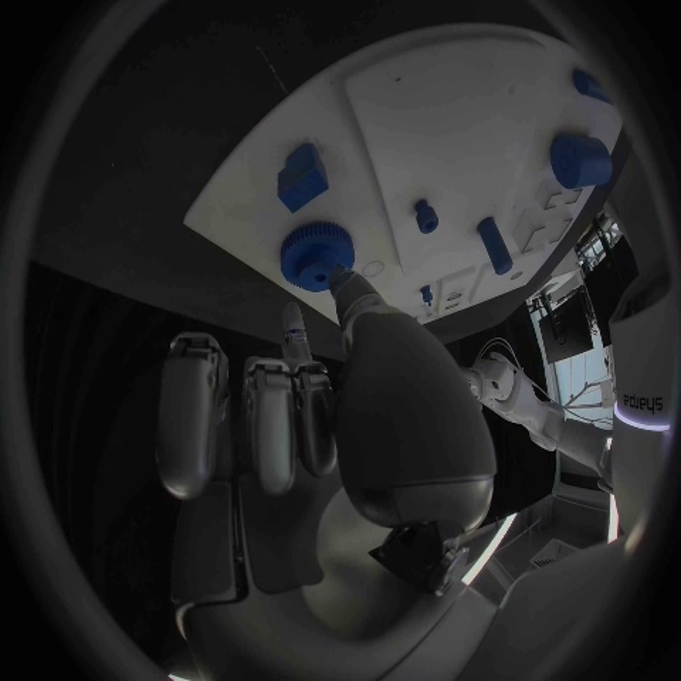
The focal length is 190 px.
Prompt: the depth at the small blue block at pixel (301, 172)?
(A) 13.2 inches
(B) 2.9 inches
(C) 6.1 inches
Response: (B)

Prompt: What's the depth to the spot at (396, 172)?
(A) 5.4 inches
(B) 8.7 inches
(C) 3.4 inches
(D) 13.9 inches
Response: (C)

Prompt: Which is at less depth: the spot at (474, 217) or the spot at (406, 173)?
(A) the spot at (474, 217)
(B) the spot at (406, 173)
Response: (B)

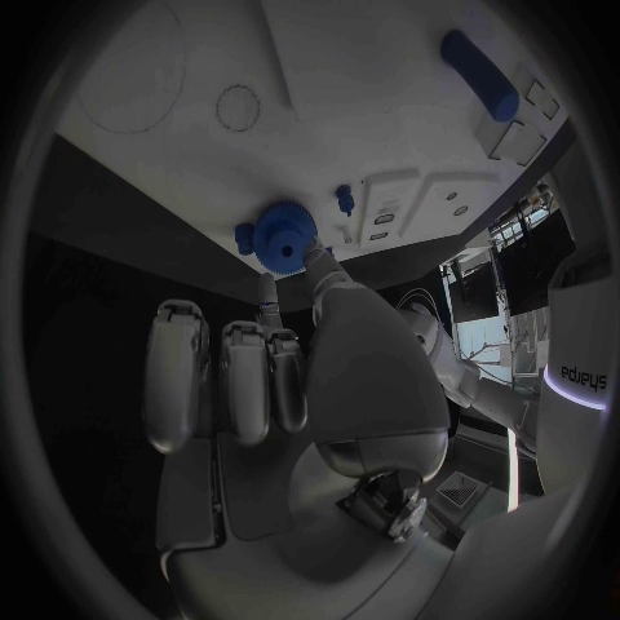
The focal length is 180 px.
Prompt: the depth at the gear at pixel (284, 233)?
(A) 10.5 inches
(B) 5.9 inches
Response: (B)

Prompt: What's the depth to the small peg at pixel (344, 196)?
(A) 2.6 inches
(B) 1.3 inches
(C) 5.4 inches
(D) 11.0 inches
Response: (C)

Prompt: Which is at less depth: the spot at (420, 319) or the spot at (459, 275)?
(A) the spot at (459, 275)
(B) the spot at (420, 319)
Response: (B)

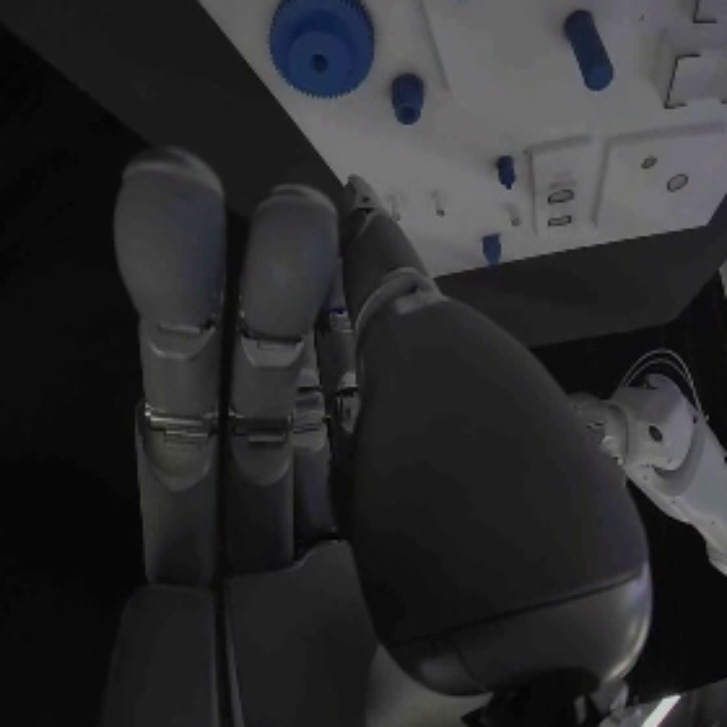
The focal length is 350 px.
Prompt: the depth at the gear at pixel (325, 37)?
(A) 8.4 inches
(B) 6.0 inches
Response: (B)

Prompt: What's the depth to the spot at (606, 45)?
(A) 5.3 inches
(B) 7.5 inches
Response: (A)

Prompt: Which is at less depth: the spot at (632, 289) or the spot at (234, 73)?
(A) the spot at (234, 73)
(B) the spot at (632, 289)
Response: (A)

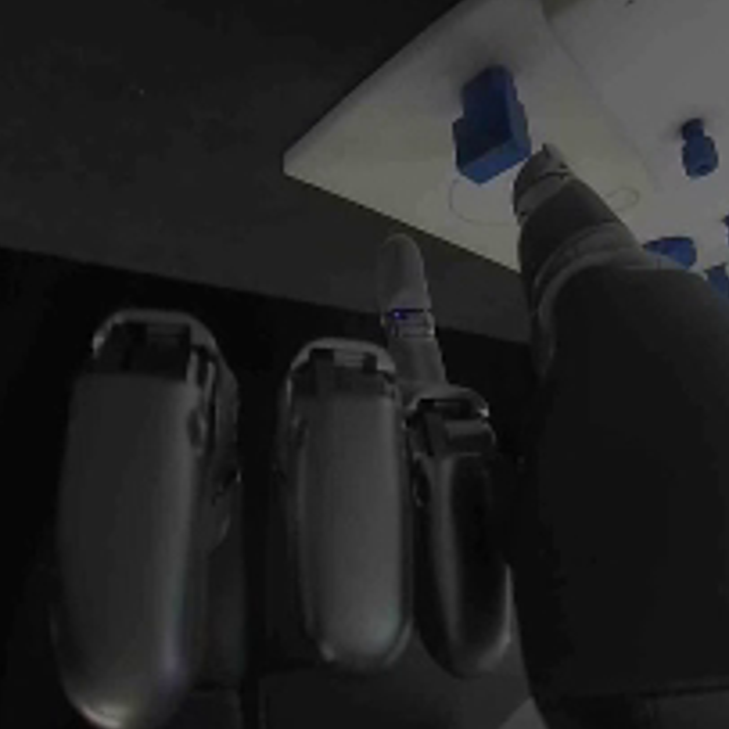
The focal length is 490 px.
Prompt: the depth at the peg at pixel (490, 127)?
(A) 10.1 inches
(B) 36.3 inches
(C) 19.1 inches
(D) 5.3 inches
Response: (D)

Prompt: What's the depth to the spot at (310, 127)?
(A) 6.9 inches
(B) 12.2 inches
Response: (A)

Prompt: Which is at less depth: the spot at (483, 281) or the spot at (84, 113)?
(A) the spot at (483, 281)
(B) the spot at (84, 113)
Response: (B)

